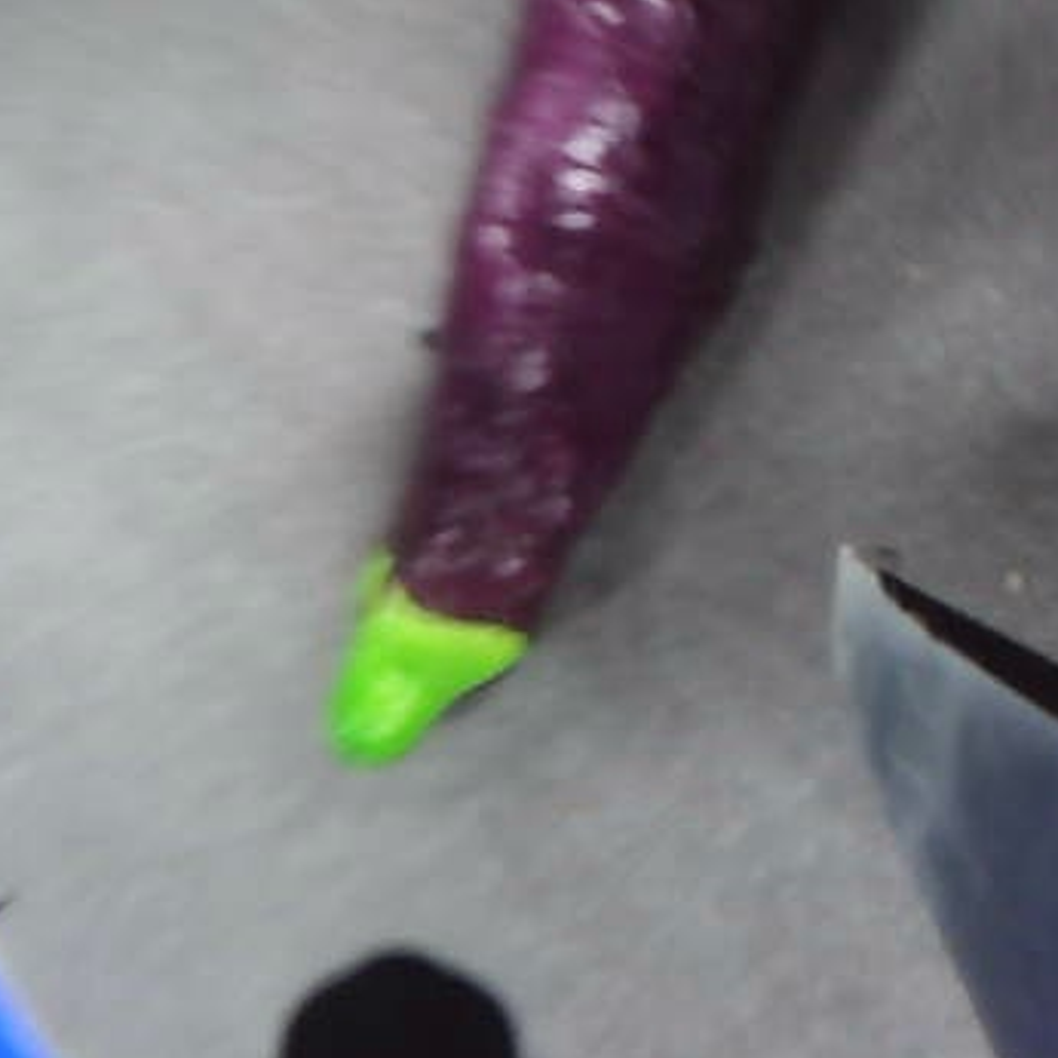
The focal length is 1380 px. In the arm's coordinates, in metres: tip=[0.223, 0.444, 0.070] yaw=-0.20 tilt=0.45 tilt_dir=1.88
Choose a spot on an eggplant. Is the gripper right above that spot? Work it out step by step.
Eggplant: at (667, 65)
Where the gripper would land: (441, 552)
Gap right in the picture ≈ 0.027 m
Gap up in the picture ≈ 0.055 m
Picture right, in the arm's axes = (cos(yaw), sin(yaw)) = (cos(-0.20), sin(-0.20)) = (0.980, -0.199)
Picture up, in the arm's axes = (-sin(yaw), cos(yaw)) = (0.199, 0.980)
Move = gap right · picture right + gap up · picture up = 0.027 · (0.980, -0.199) + 0.055 · (0.199, 0.980) = (0.037, 0.049) m
Target = tip + move = (0.223, 0.444) + (0.037, 0.049) = (0.260, 0.493) m
Distance to move = √(0.037² + 0.049²) = 0.061 m
Lined up (within 0.02 m)? 0.061 ≥ 0.02, so no
